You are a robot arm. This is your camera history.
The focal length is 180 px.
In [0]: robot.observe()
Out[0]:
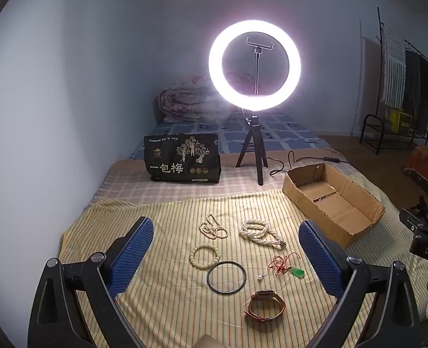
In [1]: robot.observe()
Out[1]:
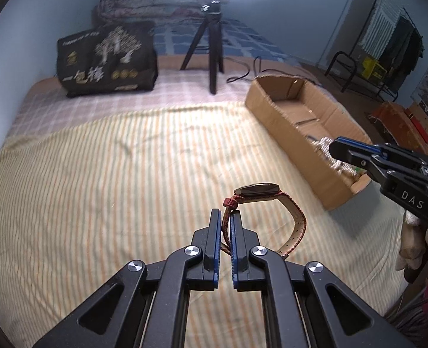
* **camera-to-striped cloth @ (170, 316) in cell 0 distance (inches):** 8.9
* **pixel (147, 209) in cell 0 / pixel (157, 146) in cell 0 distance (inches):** 7.7
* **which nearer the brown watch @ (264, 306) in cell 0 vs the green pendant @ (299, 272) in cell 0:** brown watch
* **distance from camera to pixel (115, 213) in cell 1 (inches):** 7.7
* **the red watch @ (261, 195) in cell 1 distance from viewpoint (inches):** 4.6
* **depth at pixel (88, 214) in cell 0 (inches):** 16.3
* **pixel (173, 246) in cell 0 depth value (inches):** 14.0
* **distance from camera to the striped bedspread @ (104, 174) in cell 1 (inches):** 8.6
